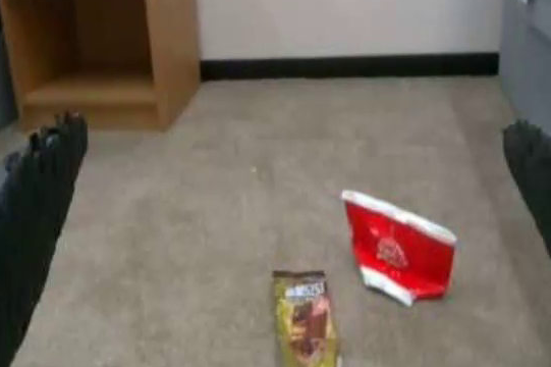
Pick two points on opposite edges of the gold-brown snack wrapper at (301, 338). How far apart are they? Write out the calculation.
Real size ≈ 7.4 cm
Edges: (279, 342), (337, 334)
Size in the image = √((337 − 279)² + (342 − 334)²) = 59 px
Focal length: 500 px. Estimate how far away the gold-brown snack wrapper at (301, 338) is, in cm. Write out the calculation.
Depth = focal length × real size ÷ size in the image = 500 × 7.4 ÷ 59 = 62.7 cm
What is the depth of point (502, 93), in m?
1.226
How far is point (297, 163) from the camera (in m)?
1.030
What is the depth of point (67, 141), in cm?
11.6
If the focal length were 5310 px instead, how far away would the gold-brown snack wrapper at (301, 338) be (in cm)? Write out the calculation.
Depth = focal length × real size ÷ size in the image = 5310 × 7.4 ÷ 59 = 666.0 cm
